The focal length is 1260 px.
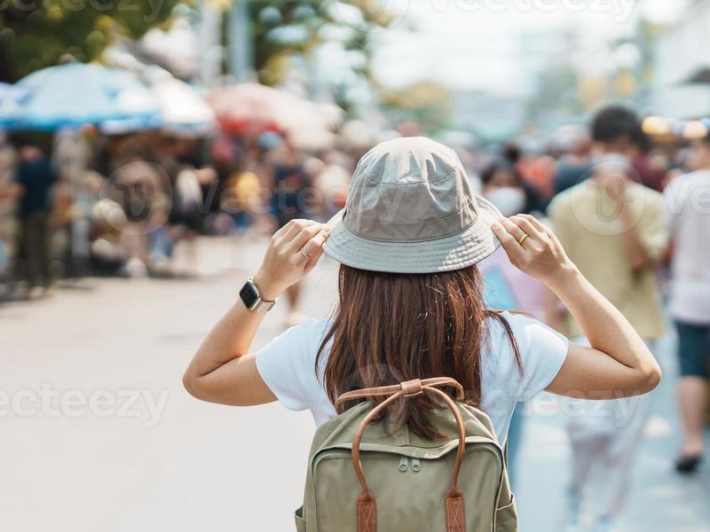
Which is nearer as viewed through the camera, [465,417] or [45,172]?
[465,417]

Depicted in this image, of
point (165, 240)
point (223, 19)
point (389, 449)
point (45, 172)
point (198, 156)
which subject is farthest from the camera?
point (223, 19)

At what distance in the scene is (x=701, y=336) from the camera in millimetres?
6382

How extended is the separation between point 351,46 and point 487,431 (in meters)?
36.7

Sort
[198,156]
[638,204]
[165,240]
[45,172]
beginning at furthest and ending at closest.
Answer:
[198,156] → [165,240] → [45,172] → [638,204]

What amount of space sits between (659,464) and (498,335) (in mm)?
4684

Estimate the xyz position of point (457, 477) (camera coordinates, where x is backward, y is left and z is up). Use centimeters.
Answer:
(-211, -17, -35)

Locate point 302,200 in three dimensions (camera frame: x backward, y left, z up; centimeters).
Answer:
(-1616, 67, 84)

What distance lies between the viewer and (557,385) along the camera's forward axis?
94.5 inches

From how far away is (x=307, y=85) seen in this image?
50823mm

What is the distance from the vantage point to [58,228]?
55.2 ft

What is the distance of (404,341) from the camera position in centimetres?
226

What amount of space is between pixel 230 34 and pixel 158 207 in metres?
12.4

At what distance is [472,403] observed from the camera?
231cm

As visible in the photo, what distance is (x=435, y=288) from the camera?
7.44 feet

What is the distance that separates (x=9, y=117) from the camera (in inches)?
571

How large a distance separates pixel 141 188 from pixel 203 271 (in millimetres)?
1529

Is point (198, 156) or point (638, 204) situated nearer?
point (638, 204)

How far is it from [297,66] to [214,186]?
89.6 feet

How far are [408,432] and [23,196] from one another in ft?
42.5

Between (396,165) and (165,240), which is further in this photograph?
(165,240)

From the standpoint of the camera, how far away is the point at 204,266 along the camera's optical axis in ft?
64.2

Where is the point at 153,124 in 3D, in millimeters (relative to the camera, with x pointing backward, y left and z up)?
(-16007, 2539, 1787)
